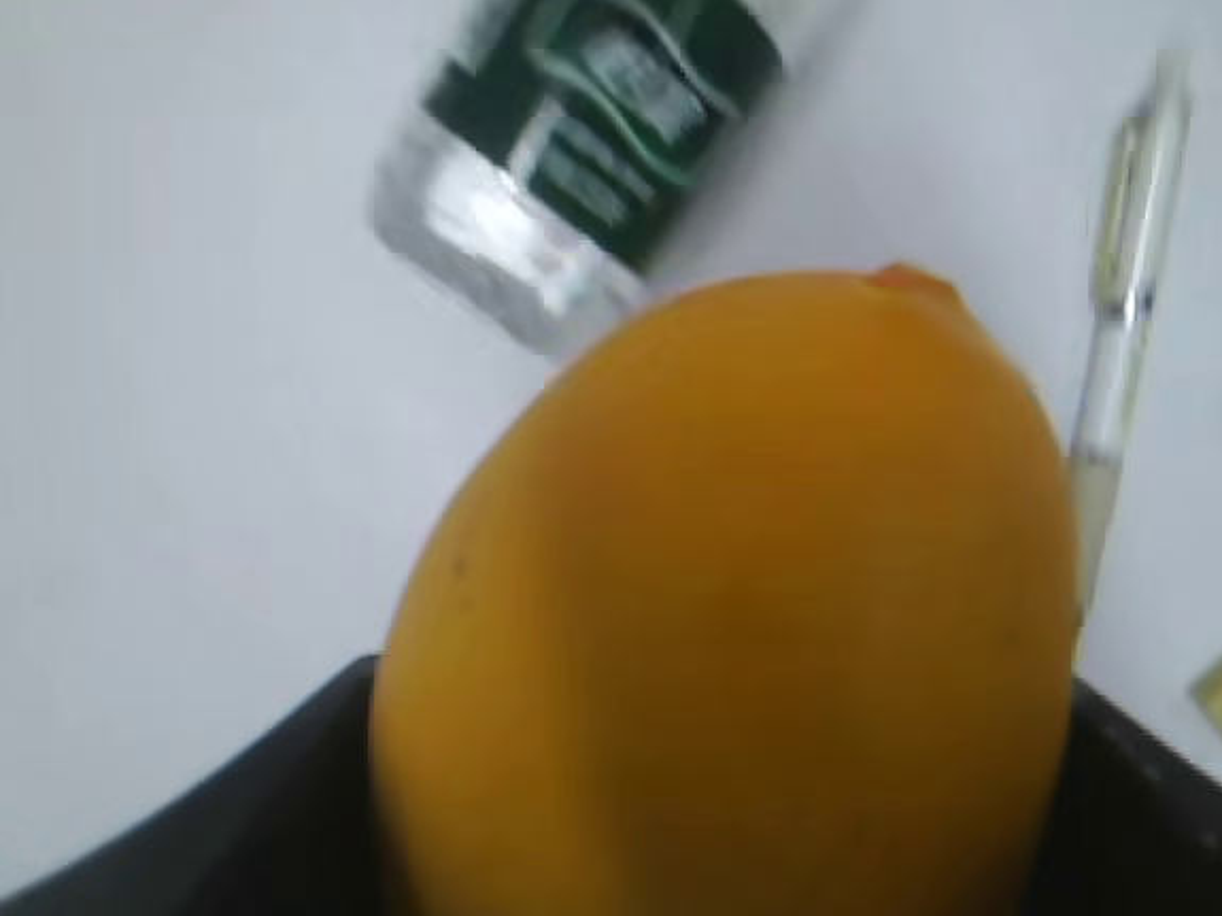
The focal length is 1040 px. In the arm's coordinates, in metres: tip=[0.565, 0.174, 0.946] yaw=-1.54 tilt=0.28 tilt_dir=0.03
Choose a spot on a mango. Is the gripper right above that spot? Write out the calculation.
Mango: pixel (734, 642)
Going straight down, the gripper lands at: (704, 761)
Offset right in the picture ≈ 0.001 m
Offset up in the picture ≈ 0.024 m
Picture right, in the arm's axes = (cos(yaw), sin(yaw)) = (cos(-1.54), sin(-1.54)) = (0.031, -1.000)
Picture up, in the arm's axes = (-sin(yaw), cos(yaw)) = (1.000, 0.031)
Move = offset right × picture right + offset up × picture up = 0.001 × (0.031, -1.000) + 0.024 × (1.000, 0.031) = (0.024, 0.000) m
Target = tip + move = (0.565, 0.174) + (0.024, 0.000) = (0.589, 0.174) m
Length of the move = √(0.024² + 0.000²) = 0.024 m
Lined up (within 0.02 m)? 0.024 ≥ 0.02, so no
